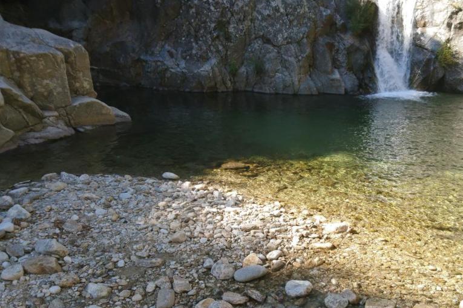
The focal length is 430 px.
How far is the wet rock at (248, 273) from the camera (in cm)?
453.7
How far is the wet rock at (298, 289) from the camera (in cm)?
430.9
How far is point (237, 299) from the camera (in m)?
4.152
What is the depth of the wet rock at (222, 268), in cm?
456.2
